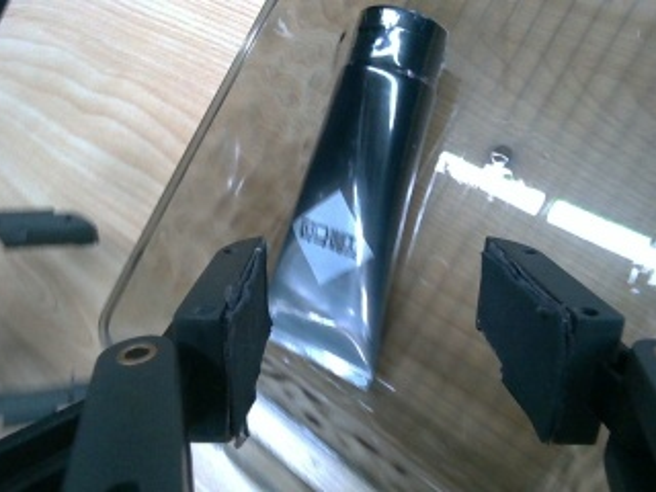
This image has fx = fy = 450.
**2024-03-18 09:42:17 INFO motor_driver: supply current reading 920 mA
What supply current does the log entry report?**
The log entry reports a supply current of 920 mA.

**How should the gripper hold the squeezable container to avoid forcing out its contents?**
Gently, with light pressure.

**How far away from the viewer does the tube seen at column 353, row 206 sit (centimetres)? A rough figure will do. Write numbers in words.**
seventeen centimetres

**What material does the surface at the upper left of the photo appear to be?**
It appears to be light-coloured wood with a visible grain.

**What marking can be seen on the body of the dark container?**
It bears a pale diamond shape with dark lettering across it.

